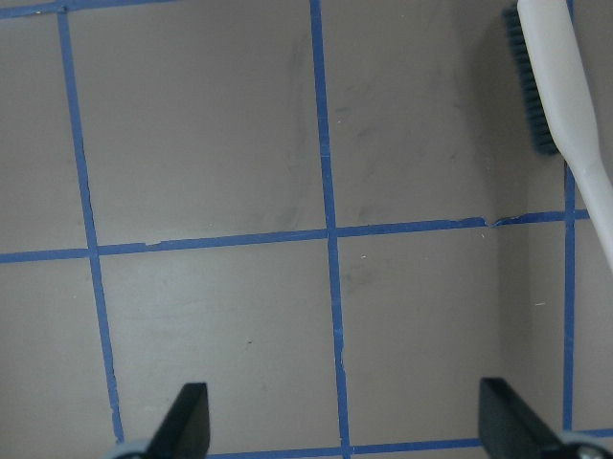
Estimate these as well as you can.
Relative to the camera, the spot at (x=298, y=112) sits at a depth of 43cm.
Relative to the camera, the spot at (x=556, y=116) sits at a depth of 38cm.
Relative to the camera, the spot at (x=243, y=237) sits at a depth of 45cm.
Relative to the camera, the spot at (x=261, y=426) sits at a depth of 48cm.
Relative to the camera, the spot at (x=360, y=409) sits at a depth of 47cm.
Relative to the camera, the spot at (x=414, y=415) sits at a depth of 47cm.
